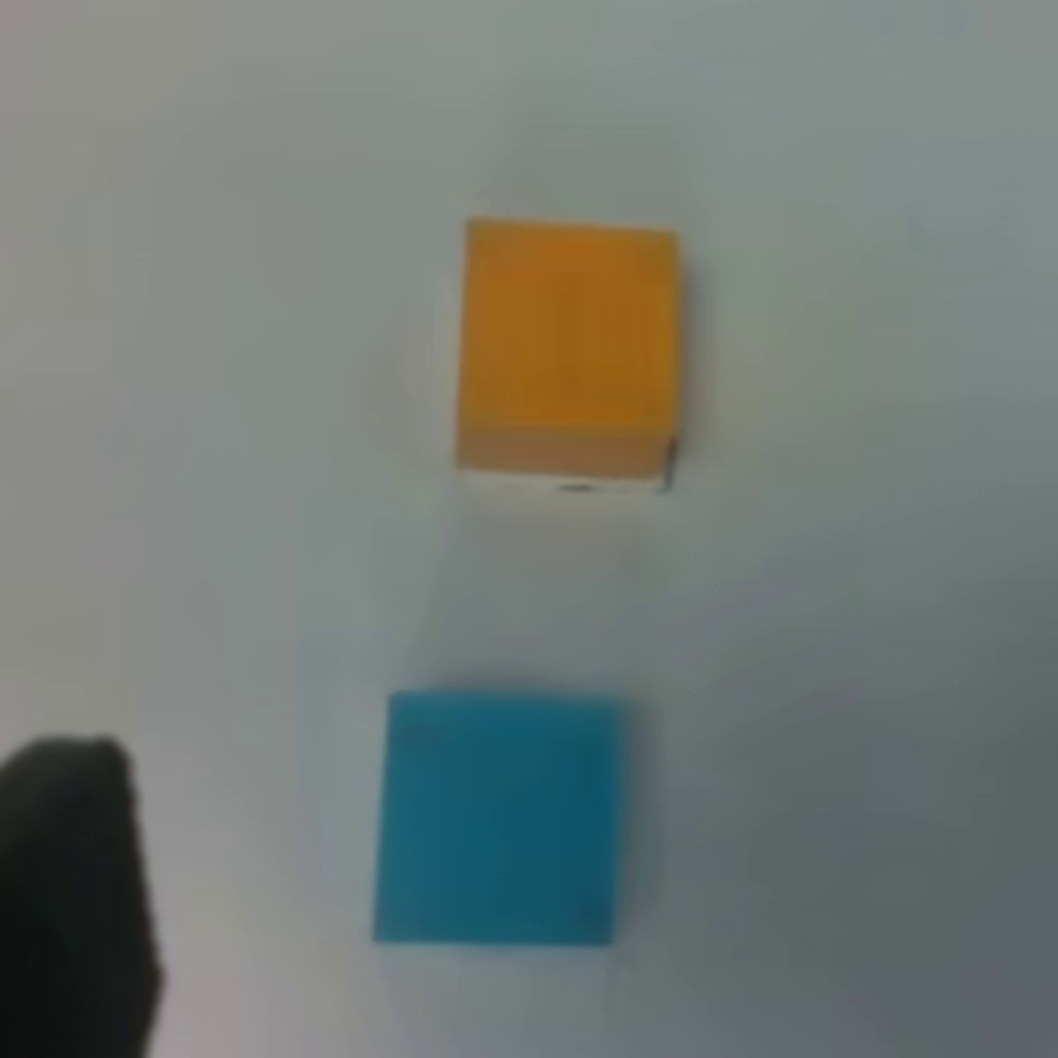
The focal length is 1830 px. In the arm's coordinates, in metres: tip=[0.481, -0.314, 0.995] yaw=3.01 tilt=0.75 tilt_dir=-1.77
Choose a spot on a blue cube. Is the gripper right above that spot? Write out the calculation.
Blue cube: pixel (501, 782)
Where the gripper would land: (573, 940)
Offset right in the picture ≈ -0.013 m
Offset up in the picture ≈ 0.025 m
Picture right, in the arm's axes = (cos(yaw), sin(yaw)) = (cos(3.01), sin(3.01)) = (-0.991, 0.131)
Picture up, in the arm's axes = (-sin(yaw), cos(yaw)) = (-0.131, -0.991)
Move = offset right × picture right + offset up × picture up = -0.013 × (-0.991, 0.131) + 0.025 × (-0.131, -0.991) = (0.010, -0.026) m
New position = tip + move = (0.481, -0.314) + (0.010, -0.026) = (0.491, -0.340) m
Distance to move = √(0.010² + (-0.026)²) = 0.028 m
Lined up (within 0.02 m)? 0.028 ≥ 0.02, so no
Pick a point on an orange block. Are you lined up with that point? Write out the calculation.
Orange block: pixel (568, 342)
Where the gripper would land: (573, 940)
Offset right in the picture ≈ -0.003 m
Offset up in the picture ≈ 0.105 m
Picture right, in the arm's axes = (cos(yaw), sin(yaw)) = (cos(3.01), sin(3.01)) = (-0.991, 0.131)
Picture up, in the arm's axes = (-sin(yaw), cos(yaw)) = (-0.131, -0.991)
Move = offset right × picture right + offset up × picture up = -0.003 × (-0.991, 0.131) + 0.105 × (-0.131, -0.991) = (-0.011, -0.104) m
New position = tip + move = (0.481, -0.314) + (-0.011, -0.104) = (0.470, -0.418) m
Distance to move = √((-0.011)² + (-0.104)²) = 0.105 m
Lined up (within 0.02 m)? 0.105 ≥ 0.02, so no
